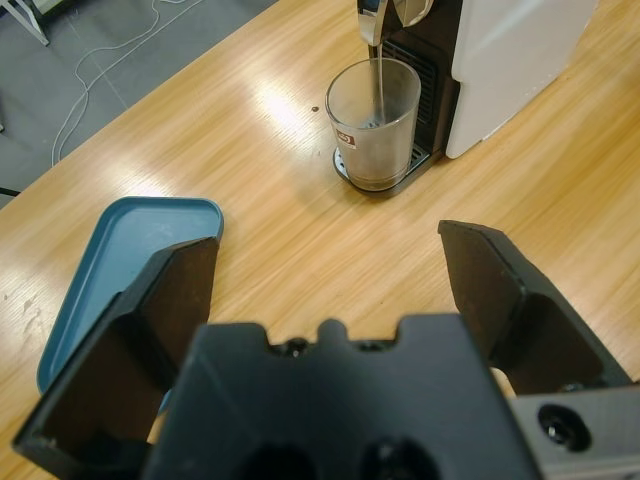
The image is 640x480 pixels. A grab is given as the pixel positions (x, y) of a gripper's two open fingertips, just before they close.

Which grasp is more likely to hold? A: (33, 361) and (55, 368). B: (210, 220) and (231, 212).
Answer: B

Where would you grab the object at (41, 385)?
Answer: [[90, 230], [110, 252]]

